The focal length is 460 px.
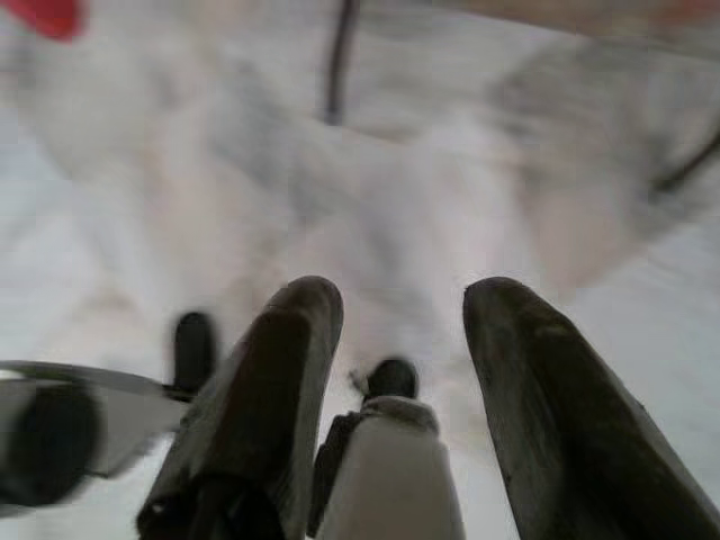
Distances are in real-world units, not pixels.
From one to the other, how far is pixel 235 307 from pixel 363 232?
0.213 metres

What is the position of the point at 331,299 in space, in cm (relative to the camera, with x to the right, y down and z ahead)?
(-0.6, 0.7, 9.4)

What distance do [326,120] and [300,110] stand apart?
0.042m

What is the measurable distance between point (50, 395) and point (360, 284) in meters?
0.392

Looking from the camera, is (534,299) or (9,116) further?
(9,116)

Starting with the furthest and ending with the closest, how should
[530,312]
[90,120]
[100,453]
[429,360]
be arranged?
[90,120], [429,360], [100,453], [530,312]

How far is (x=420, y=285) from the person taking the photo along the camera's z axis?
0.634 metres

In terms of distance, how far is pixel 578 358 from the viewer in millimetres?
65

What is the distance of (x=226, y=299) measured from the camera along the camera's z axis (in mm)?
650

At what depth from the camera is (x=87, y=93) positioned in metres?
0.797

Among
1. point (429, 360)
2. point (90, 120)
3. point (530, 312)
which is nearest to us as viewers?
point (530, 312)

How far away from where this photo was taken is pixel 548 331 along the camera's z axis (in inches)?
2.80

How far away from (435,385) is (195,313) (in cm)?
35.8

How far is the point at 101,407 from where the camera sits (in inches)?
14.00

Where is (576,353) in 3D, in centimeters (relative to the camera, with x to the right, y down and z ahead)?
(3.1, 1.3, 6.6)

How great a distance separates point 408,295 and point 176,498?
22.97 inches

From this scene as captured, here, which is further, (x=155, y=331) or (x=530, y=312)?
(x=155, y=331)

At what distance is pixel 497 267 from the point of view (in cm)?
63.3

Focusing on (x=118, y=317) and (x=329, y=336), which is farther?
(x=118, y=317)

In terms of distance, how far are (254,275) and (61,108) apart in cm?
50.6

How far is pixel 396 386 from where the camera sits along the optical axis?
60.0 cm

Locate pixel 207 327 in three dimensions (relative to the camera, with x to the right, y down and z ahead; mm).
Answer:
(-221, 89, 644)

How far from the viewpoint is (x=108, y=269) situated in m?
0.674
